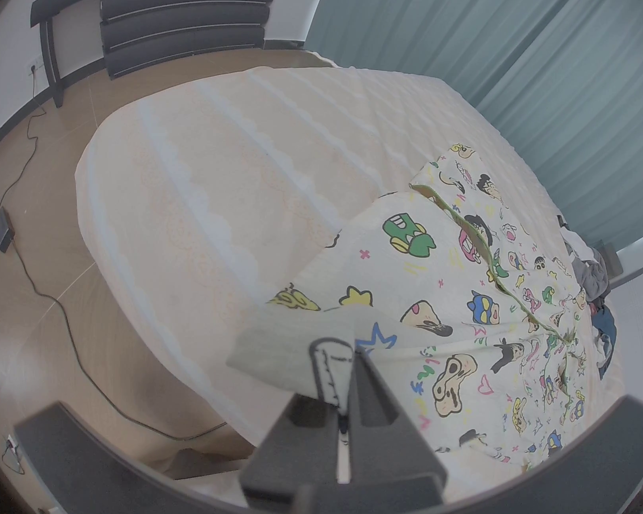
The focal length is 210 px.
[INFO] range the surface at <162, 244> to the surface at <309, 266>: 0.096 meters.
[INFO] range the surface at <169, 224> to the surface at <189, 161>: 0.056 meters.
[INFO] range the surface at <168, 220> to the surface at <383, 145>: 0.248 meters.
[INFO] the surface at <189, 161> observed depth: 0.136 meters.
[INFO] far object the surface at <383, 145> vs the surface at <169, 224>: The surface at <383, 145>.
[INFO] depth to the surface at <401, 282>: 0.142 meters.
